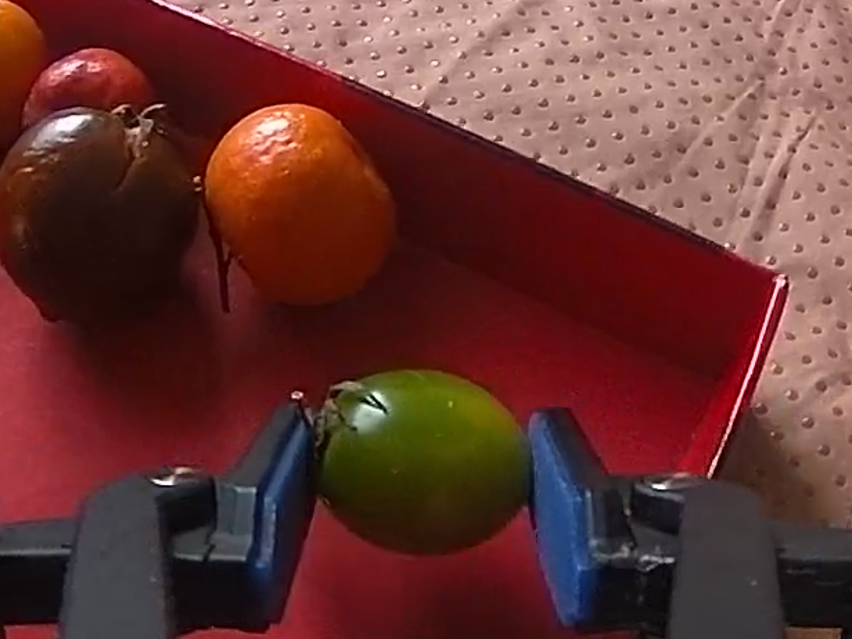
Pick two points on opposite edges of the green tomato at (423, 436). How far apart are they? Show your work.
Physical size ~ 2.5 cm
Edges: (423, 369), (423, 555)
Size in the image = 555 - 369 = 186 px
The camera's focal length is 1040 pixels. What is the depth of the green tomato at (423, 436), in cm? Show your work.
Distance from the camera = focal length * physical size / size in the image = 1040 * 2.5 / 186 = 14.0 cm
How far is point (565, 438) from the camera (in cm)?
12.4
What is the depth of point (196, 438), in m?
0.18
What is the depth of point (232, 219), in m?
0.19
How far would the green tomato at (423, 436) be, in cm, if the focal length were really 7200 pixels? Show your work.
Distance from the camera = focal length * physical size / size in the image = 7200 * 2.5 / 186 = 96.8 cm
